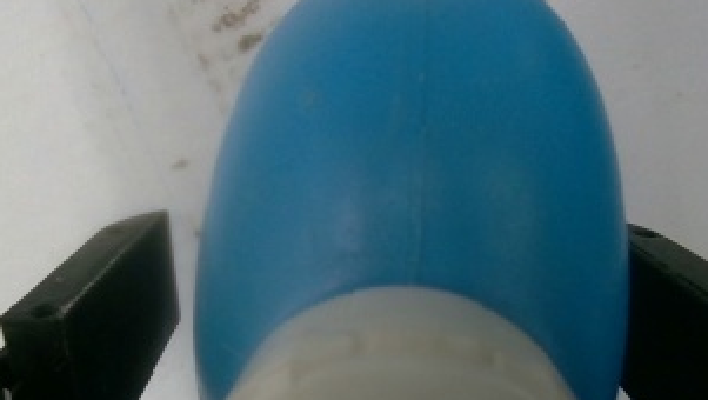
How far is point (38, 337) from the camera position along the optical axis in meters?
0.06

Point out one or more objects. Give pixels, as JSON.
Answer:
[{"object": "bottle", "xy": [412, 163]}]

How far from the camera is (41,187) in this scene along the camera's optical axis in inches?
9.06

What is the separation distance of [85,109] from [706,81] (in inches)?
9.95

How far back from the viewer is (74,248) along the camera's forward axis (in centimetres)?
23.5

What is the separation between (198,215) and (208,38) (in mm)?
76

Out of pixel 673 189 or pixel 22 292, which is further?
pixel 22 292

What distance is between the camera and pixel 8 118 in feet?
0.73

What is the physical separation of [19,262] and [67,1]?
12.5 centimetres

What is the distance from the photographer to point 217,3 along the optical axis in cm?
20.9

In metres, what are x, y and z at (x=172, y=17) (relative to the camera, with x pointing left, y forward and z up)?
(0.075, 0.211, 0.076)

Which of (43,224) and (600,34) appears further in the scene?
(43,224)

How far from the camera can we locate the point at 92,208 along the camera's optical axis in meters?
0.23

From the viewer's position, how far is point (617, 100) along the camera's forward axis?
0.21 metres

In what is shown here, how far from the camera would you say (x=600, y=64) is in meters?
0.20

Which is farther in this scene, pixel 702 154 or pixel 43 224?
pixel 43 224

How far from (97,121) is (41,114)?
27mm

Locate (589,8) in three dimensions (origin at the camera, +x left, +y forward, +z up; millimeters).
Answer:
(-88, 200, 72)
